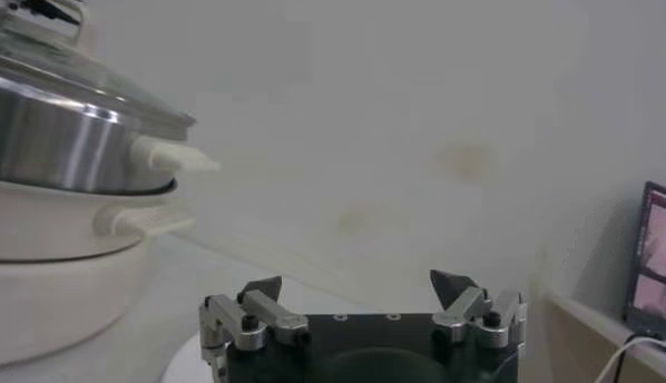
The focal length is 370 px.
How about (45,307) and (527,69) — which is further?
(527,69)

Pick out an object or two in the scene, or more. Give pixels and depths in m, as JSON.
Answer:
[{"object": "cover", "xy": [48, 69], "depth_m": 0.239}, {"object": "steamer", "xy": [48, 141], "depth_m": 0.242}]

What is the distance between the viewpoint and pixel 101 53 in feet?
2.110

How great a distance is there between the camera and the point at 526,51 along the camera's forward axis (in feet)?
2.107

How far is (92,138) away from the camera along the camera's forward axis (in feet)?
0.858

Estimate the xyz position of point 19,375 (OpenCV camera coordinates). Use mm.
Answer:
(-239, 140, 281)

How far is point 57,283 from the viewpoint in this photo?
0.278 metres

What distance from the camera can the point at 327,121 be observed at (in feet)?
2.130

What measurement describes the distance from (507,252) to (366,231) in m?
0.270

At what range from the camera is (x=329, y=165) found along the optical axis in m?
0.657

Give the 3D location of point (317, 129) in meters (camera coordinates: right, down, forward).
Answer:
(-0.026, -0.109, 0.650)

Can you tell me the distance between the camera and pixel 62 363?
307 millimetres

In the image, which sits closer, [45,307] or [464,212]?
[45,307]

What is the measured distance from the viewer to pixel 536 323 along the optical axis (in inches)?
27.28

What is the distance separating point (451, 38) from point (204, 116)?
45.5 cm

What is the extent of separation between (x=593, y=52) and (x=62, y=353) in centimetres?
86.5

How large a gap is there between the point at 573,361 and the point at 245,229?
60.1 centimetres
